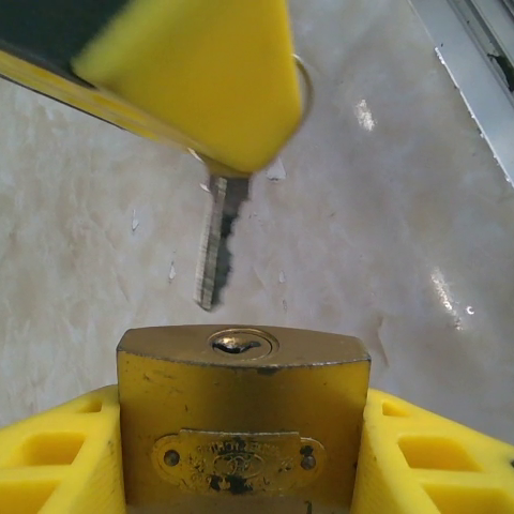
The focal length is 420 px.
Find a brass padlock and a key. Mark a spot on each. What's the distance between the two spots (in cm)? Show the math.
Brass padlock: pixel (242, 417), depth ≈ 7.5 cm
Key: pixel (228, 190), depth ≈ 26.6 cm
Difference in the image plane ≈ 7.2 cm
Depth difference = 26.6 - 7.5 = 19.1 cm
Distance = √(difference in the image plane² + depth difference²) = √(7.2² + 19.1²) = 20.4 cm
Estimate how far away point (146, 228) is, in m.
0.300
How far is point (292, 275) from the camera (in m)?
0.239
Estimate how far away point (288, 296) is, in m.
0.240
